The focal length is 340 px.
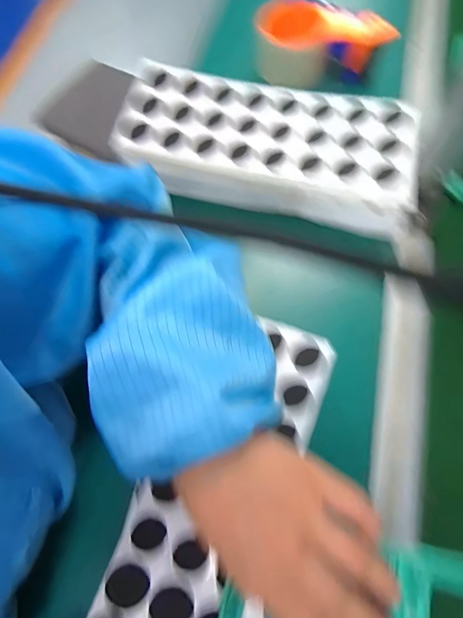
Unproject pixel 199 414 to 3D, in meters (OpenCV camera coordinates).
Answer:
(-0.016, 0.051, 0.162)

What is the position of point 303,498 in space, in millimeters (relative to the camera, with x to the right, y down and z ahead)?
(37, 98, 174)

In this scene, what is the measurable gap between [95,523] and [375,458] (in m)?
0.26

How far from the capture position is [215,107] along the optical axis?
1.243 ft

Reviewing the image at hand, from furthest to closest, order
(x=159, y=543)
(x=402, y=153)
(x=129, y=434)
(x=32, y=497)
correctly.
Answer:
(x=402, y=153)
(x=159, y=543)
(x=32, y=497)
(x=129, y=434)

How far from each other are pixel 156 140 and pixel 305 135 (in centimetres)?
16.3

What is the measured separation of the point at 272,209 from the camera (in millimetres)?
387

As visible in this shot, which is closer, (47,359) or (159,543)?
(47,359)

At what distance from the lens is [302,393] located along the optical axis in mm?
311

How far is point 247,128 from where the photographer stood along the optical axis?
1.202 feet

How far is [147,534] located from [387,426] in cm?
22.9

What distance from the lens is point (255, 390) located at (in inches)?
7.60

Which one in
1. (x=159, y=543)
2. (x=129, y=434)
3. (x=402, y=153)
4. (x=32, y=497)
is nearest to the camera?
(x=129, y=434)

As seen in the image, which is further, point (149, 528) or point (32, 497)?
point (149, 528)

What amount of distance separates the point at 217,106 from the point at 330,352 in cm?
29.8

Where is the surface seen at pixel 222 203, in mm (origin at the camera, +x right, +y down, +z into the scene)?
(-11, -125, 398)

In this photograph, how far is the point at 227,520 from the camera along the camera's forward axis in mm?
174

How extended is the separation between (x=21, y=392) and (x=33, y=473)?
6.6cm

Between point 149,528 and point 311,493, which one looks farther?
point 149,528

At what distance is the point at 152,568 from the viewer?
0.27 metres

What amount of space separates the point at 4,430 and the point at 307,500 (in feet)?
0.54

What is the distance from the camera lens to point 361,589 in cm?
17.4

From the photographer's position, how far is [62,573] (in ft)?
0.94
